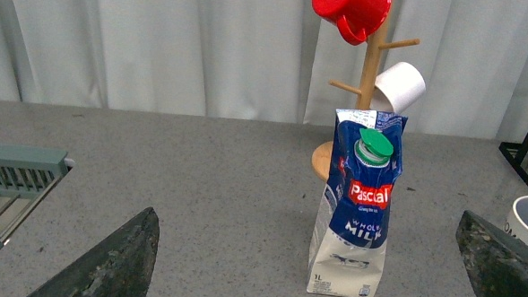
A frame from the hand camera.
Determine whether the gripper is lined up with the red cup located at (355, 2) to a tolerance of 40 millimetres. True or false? False.
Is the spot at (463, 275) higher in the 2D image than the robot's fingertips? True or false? False.
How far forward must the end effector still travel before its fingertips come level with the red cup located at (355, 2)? 35.5 centimetres.
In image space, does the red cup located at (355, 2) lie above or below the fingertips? Above.
